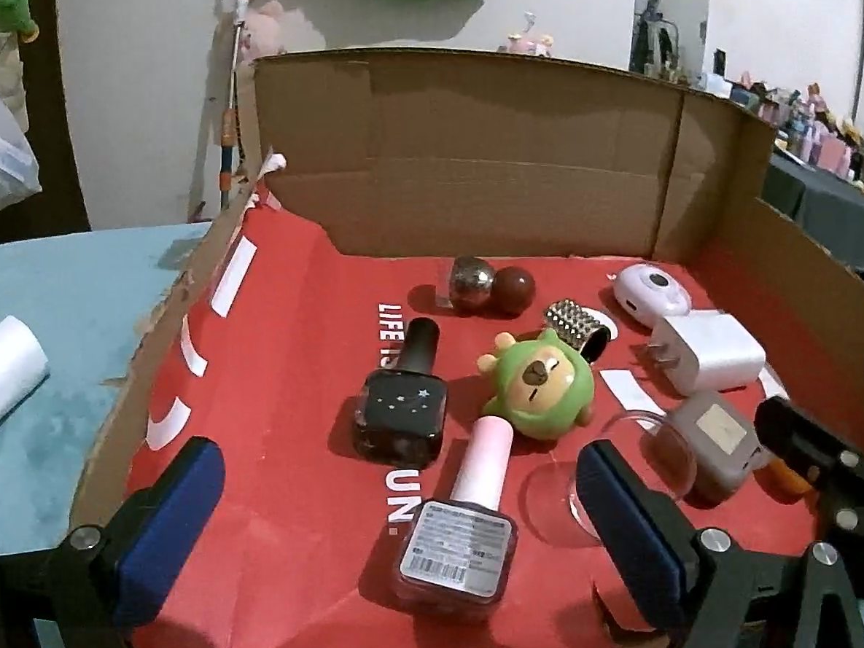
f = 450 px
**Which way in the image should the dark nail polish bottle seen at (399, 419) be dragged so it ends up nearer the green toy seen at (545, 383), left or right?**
Right

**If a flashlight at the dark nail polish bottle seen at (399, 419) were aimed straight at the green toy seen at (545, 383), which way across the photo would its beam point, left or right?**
Right

